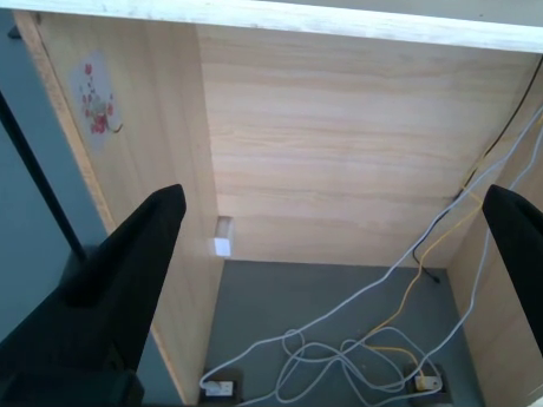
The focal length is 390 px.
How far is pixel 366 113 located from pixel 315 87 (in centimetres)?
12.3

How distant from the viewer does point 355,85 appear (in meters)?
0.78

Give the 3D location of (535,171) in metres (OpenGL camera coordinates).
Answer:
(0.561, 0.068, -0.797)

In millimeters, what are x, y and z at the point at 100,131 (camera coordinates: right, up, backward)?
(-155, 66, -385)

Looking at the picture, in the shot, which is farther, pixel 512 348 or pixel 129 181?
pixel 512 348

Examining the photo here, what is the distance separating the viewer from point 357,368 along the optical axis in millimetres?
992

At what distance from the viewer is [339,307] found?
1.10 meters

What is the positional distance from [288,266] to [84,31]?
92.6 cm

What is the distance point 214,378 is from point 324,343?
0.947ft

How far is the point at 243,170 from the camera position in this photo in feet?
3.12

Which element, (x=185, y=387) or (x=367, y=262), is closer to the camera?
(x=185, y=387)

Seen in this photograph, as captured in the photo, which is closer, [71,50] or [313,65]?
[71,50]

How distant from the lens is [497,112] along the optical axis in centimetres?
80.5

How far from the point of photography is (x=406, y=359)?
3.304 feet

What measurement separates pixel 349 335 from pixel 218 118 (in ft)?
2.14

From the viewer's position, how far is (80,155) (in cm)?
36.2

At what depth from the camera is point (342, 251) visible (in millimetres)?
1153

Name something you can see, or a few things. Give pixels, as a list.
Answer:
- cables (358,346)
